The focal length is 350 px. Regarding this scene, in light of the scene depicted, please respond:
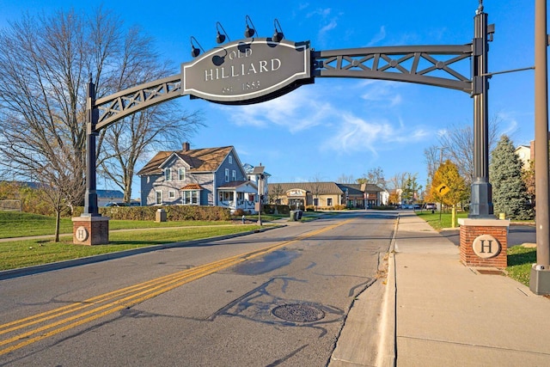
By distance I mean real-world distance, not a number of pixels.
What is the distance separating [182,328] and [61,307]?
93.9 inches

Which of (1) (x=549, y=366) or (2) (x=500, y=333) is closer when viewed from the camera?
(1) (x=549, y=366)

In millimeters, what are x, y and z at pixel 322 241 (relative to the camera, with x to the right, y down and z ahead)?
(2085, 2555, 15492)

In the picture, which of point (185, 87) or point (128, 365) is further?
point (185, 87)

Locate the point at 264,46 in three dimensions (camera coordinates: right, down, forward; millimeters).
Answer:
(-316, -4025, 10438)

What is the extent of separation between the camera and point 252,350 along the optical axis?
4.16 meters

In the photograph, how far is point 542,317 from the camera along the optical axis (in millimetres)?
4832

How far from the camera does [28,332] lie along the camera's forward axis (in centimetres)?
463

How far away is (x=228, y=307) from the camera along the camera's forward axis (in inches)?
227

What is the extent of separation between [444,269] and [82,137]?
36.2 meters

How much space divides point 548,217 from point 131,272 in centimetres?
894

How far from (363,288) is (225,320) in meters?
3.26

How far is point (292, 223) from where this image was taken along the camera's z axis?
31141 mm

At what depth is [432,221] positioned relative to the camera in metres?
29.2

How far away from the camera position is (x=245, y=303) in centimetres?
597

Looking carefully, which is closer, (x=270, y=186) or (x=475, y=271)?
(x=475, y=271)

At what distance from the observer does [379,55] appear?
9445 millimetres

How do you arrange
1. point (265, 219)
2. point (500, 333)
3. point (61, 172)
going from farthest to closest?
point (265, 219) > point (61, 172) > point (500, 333)

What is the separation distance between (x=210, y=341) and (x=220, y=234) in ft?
45.8

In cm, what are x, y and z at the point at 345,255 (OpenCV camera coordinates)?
(229, 236, 1158)

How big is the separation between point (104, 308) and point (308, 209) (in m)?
59.3

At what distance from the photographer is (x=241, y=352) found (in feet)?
13.4

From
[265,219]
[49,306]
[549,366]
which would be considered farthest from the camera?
[265,219]
